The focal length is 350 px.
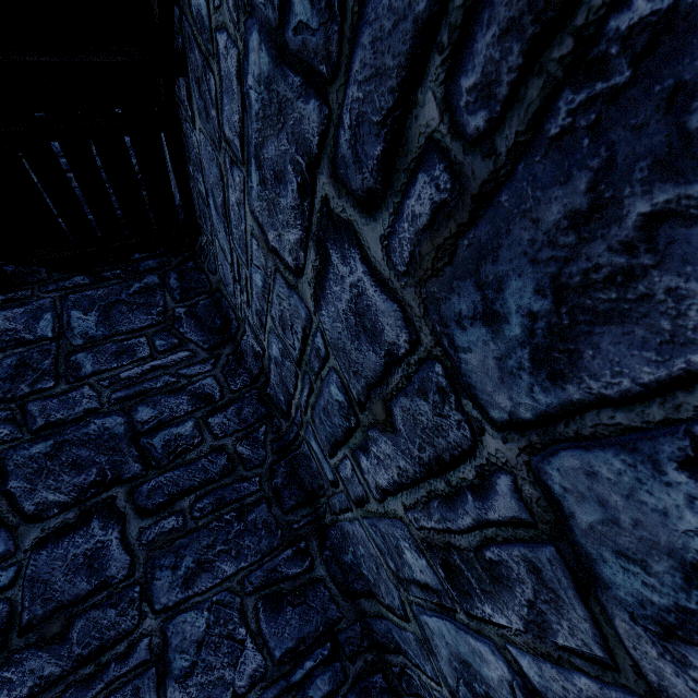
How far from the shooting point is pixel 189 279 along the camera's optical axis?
4.73 meters

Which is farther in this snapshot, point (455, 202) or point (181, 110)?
point (181, 110)

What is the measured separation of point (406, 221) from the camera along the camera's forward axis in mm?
1091

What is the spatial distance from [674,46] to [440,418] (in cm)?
106

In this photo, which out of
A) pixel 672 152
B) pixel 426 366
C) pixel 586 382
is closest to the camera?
pixel 672 152

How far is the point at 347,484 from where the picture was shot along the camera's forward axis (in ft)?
8.72

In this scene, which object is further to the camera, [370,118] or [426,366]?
[426,366]

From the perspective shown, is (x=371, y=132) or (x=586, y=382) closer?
(x=586, y=382)

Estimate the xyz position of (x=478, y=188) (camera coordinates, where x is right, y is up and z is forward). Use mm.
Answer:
(309, 384, 833)

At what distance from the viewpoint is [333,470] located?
2875 millimetres

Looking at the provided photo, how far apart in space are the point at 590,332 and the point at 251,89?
1885 millimetres

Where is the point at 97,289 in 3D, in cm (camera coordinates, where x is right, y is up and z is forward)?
(-317, 75, 441)

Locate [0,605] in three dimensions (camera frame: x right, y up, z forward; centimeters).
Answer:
(-288, -212, 288)

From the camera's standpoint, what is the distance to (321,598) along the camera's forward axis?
3.39m

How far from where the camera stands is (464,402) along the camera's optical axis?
1148mm

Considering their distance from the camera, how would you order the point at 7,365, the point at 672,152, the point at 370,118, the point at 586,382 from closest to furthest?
the point at 672,152 → the point at 586,382 → the point at 370,118 → the point at 7,365

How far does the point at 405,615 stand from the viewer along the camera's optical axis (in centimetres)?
253

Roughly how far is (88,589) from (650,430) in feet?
13.8

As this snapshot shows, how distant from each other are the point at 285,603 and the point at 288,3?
421 cm

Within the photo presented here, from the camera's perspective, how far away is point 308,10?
1149 mm

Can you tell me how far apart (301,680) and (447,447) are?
3.20m

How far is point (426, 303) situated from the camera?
1139 millimetres

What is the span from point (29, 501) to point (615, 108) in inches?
185
